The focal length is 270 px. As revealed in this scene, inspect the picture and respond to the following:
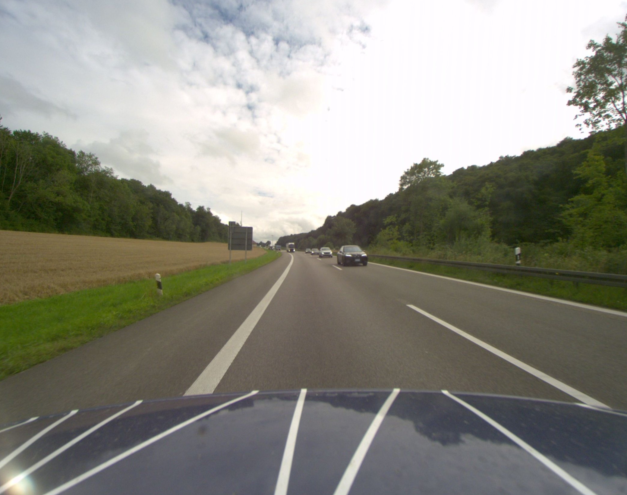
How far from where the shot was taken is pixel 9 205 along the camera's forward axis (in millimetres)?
56943

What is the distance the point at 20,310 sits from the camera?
8155 mm

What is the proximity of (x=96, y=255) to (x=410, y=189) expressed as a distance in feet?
175

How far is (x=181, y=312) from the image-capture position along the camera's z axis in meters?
7.37

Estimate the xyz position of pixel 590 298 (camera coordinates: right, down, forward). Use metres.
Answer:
(7.07, 1.30, 7.23)

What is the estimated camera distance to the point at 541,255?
1068cm

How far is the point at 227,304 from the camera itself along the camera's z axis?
8435mm

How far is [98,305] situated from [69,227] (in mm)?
86367

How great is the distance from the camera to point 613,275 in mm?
8397

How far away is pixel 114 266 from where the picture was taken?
19182 millimetres

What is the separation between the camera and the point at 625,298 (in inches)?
272

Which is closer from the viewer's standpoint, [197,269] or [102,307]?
[102,307]

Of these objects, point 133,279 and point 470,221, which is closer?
point 133,279

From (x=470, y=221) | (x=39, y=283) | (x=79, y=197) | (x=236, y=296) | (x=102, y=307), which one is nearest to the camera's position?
(x=102, y=307)

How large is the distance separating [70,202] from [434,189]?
3315 inches

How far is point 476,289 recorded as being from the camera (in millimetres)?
10148

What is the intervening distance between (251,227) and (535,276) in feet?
98.1

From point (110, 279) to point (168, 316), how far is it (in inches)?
373

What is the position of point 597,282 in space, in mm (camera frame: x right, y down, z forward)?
(7168, 878, 7171)

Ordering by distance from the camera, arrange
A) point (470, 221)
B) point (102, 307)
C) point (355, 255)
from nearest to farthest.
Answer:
point (102, 307) < point (355, 255) < point (470, 221)

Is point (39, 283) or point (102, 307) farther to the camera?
point (39, 283)

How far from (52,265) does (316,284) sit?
16.2m

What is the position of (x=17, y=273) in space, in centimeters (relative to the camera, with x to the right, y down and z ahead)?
(-1443, 125, 1286)
